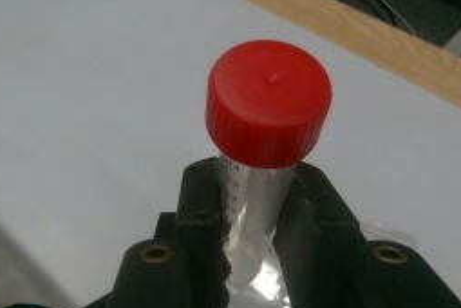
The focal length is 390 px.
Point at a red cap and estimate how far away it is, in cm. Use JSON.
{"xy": [268, 102], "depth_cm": 5.1}
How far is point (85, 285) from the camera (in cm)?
21.9
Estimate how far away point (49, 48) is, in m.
0.339
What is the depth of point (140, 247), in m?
0.073
